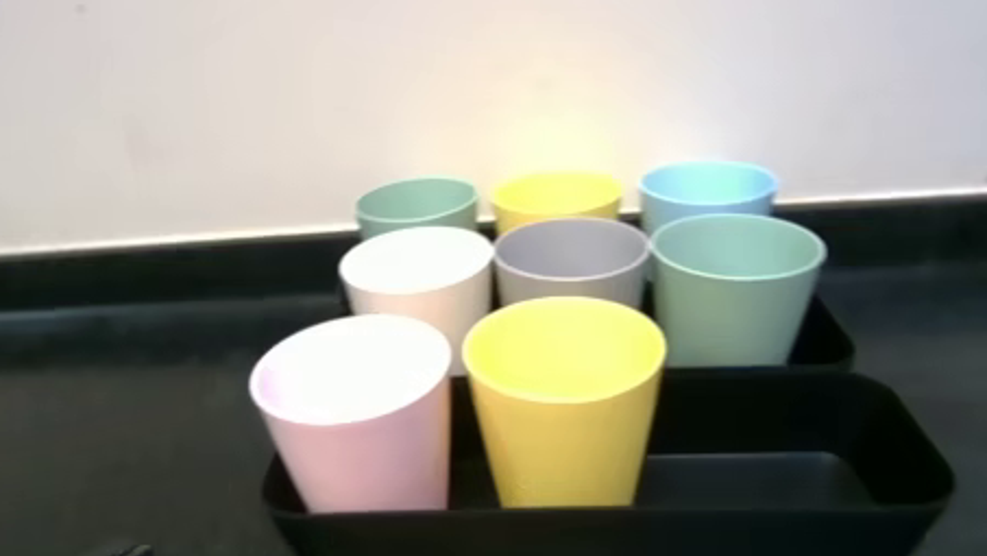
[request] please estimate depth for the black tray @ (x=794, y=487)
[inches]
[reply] about 14 inches
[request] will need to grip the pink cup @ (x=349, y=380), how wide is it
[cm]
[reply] about 7 centimetres
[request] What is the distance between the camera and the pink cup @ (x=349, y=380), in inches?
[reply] about 13 inches
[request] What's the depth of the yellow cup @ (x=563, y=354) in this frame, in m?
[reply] about 0.34 metres
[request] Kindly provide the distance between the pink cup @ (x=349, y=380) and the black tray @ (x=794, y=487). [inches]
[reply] about 9 inches
